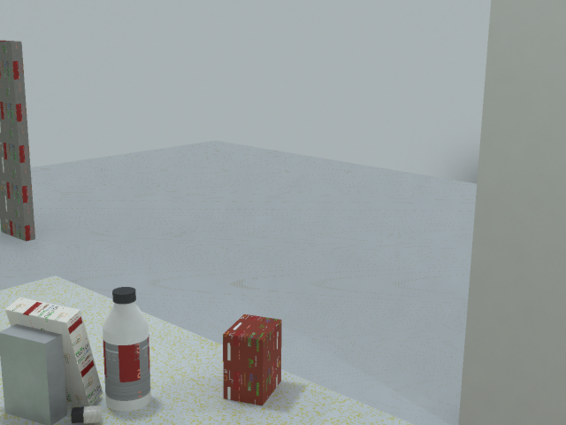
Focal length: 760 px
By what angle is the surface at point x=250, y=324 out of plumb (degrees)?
About 90°
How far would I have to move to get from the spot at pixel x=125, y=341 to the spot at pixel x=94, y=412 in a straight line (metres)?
About 0.096 m
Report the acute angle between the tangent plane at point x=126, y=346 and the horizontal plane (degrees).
About 90°
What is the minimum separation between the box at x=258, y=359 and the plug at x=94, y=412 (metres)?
About 0.162 m
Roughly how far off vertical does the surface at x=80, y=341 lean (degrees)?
About 0°
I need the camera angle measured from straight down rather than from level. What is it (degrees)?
About 76°
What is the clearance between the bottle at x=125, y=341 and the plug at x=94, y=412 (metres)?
About 0.021 m
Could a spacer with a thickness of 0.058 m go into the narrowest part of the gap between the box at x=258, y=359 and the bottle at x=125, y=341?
Yes
